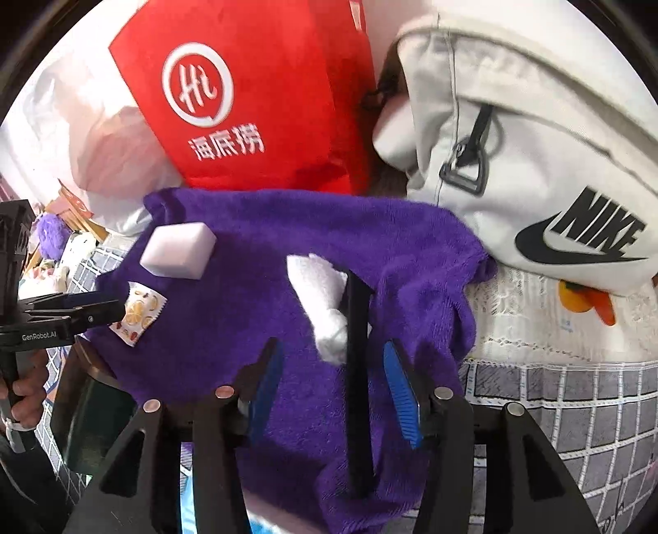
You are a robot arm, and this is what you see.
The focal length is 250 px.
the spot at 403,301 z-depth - 16.0 cm.
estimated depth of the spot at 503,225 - 14.4 cm.
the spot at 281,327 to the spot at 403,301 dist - 8.7 cm.
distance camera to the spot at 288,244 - 21.9 cm.
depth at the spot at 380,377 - 14.2 cm.
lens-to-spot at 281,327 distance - 17.9 cm.
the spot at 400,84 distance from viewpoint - 16.2 cm.
